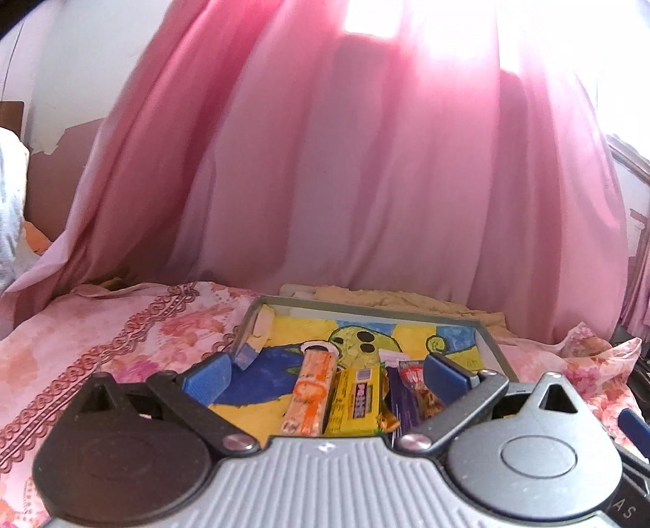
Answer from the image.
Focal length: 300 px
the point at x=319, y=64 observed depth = 45 centimeters
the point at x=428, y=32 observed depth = 37 centimeters
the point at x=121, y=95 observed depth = 28 centimeters
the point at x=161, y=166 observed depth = 45 centimeters
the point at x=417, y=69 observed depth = 41 centimeters
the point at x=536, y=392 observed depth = 7 centimeters
